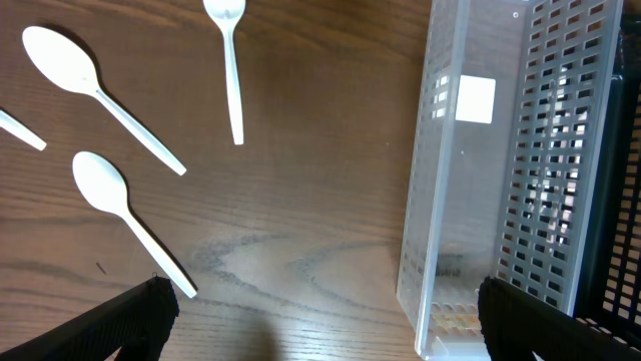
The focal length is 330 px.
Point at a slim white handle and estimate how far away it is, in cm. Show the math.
Pixel: (134, 126)
Edges: (96, 92), (183, 172)
Size in pixels = sqrt((183 - 96)**2 + (172 - 92)**2) = 118 px
Physical size ~ 10.4 cm
Distance = focal length * physical size / size in pixels = 330 * 10.4 / 118 = 29.1 cm
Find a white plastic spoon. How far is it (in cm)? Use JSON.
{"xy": [12, 125], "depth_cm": 28.4}
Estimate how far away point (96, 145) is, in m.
0.294
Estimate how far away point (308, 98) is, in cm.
31.4
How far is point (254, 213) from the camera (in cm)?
31.6
